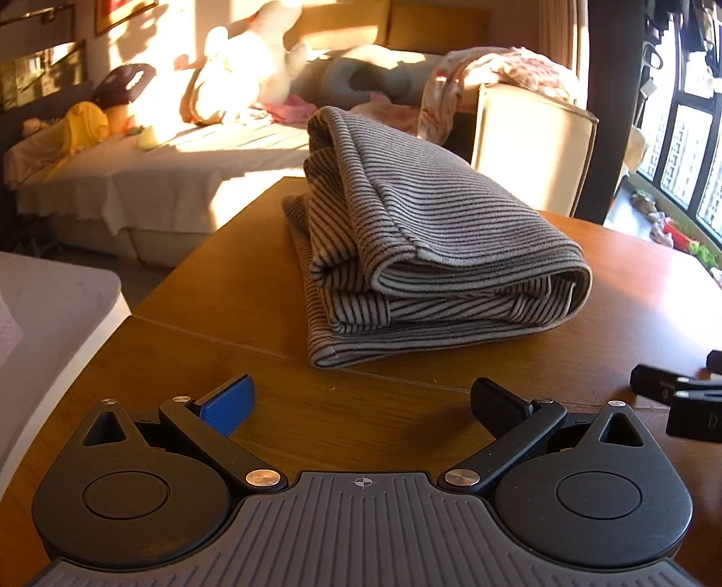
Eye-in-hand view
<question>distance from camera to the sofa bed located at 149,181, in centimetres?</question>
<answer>about 81.5 centimetres</answer>
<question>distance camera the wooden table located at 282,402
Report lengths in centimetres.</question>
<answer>about 15.3 centimetres</answer>
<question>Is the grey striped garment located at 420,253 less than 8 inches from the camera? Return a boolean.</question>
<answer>true</answer>
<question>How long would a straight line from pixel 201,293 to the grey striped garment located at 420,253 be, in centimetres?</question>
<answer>about 15.8 centimetres</answer>
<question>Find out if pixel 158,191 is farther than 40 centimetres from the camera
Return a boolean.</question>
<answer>true</answer>
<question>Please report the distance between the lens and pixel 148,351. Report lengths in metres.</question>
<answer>about 0.172 metres</answer>
